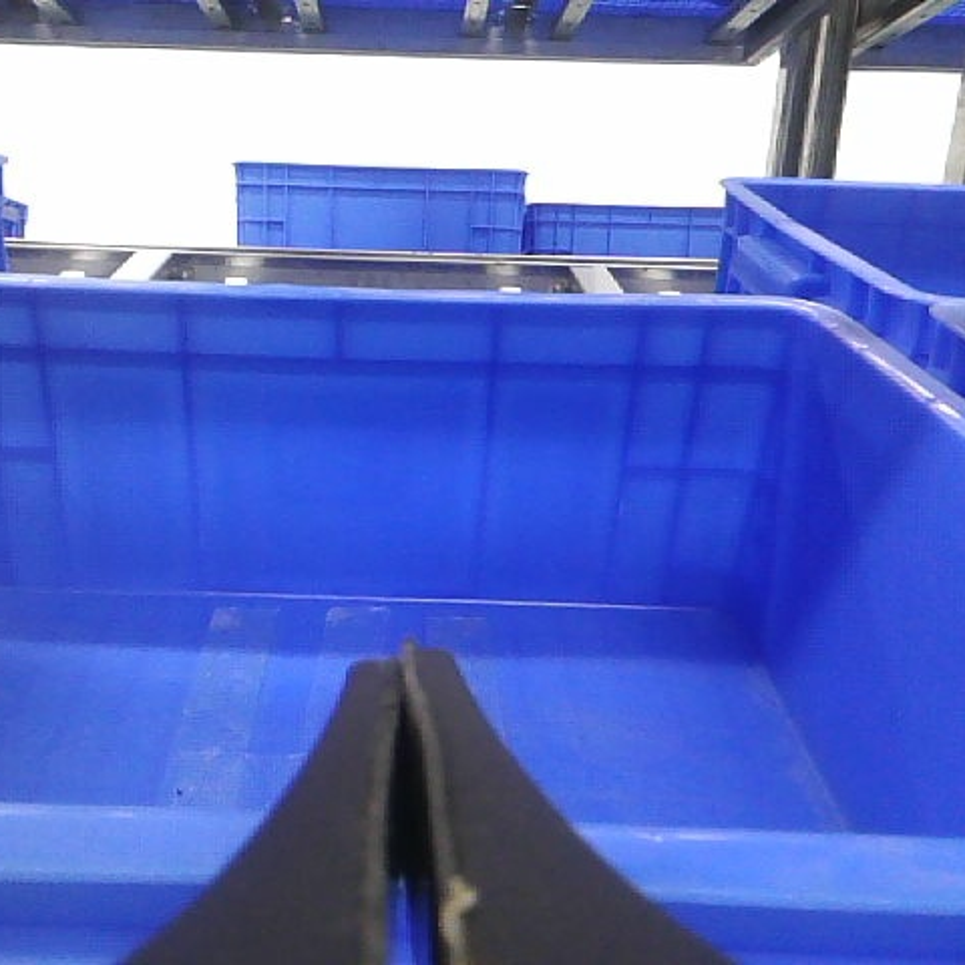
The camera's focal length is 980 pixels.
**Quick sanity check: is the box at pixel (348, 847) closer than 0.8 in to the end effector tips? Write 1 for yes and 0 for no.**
0

